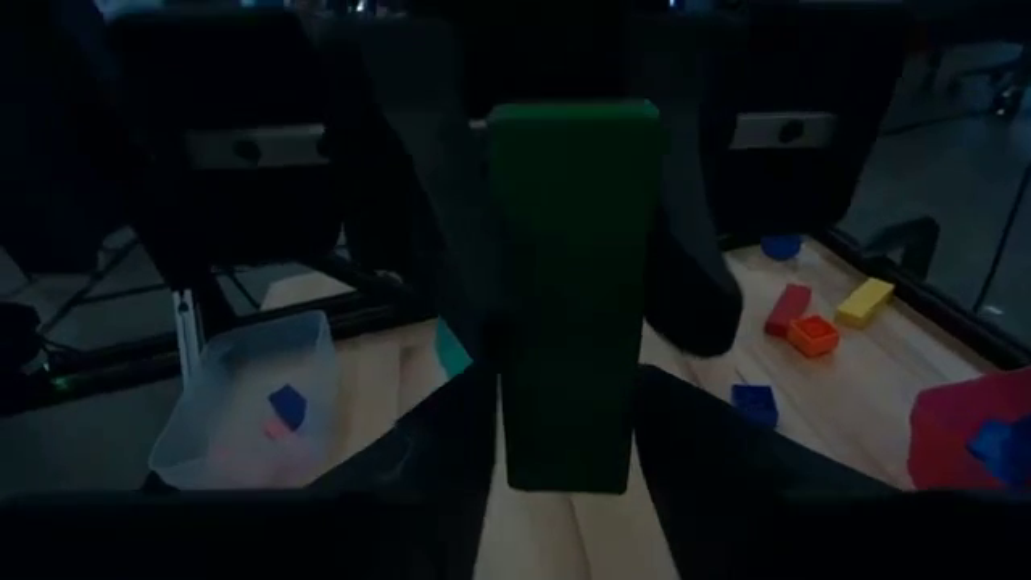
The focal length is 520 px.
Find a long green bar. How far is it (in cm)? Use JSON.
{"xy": [577, 153], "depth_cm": 7.6}
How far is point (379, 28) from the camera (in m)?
0.108
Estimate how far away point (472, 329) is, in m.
0.072
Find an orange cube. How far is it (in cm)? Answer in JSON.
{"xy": [811, 331], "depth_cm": 49.1}
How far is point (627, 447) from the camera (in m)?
0.103
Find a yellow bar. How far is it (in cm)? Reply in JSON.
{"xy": [872, 295], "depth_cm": 52.6}
